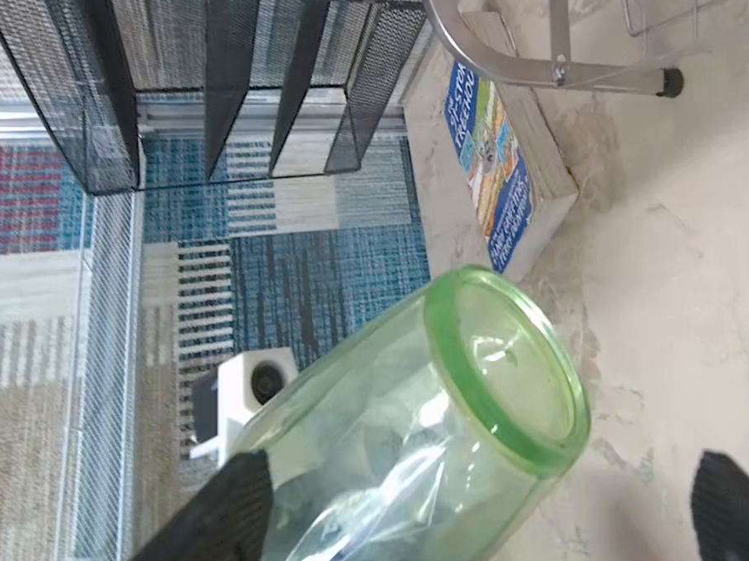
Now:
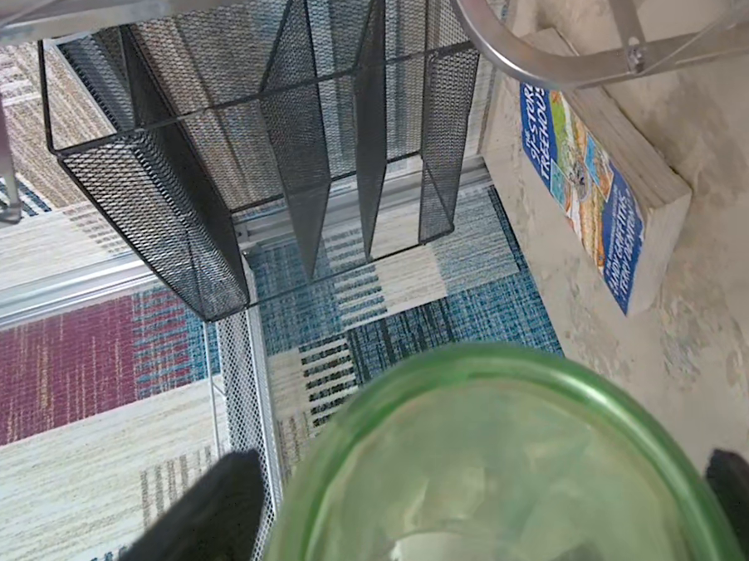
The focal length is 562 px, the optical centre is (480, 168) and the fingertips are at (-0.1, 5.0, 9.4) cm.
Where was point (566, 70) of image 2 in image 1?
[501, 65]
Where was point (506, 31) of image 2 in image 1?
[456, 13]
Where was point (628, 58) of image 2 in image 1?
[553, 71]
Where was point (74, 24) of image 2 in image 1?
out of view
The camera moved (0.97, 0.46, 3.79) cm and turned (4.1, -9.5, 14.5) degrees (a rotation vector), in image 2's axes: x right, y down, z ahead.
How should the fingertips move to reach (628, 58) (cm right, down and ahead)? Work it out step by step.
Same point in image 1: (553, 71)
Lens distortion: small
Without the rotation = (553, 71) rotated by (-4.1, 9.5, -14.5) degrees = (626, 82)
Parallax in y = 82 - 58 = 24 px
Pixels from centre = 82 - 168 = -86 px
Depth = (focal length * move down - pixels from centre * move ahead) / parallax = (562 * 0.46 - (-86) * 3.79) / 24 = (258.52 - (-325.94)) / 24 = 584.46 / 24 = 24.4 cm
Right of the camera ~ 6.4 cm
Down from the camera ~ -4.5 cm
From the fingertips = (right, down, depth) - fingertips = (6.4, -4.5, 24.4) - (-0.1, 5.0, 9.4) = (6.5, -9.5, 15.0) cm
Between the fingers? no
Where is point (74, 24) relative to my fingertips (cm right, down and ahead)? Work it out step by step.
Same point in image 1: out of view, so can't triangulate
Depth ~ 20.6 cm
Right of the camera ~ -14.9 cm
Down from the camera ~ -5.0 cm
From the fingertips = (right, down, depth) - fingertips = (-14.9, -5.0, 20.6) - (-0.1, 5.0, 9.4) = (-14.8, -10.0, 11.2) cm
Between the fingers? no
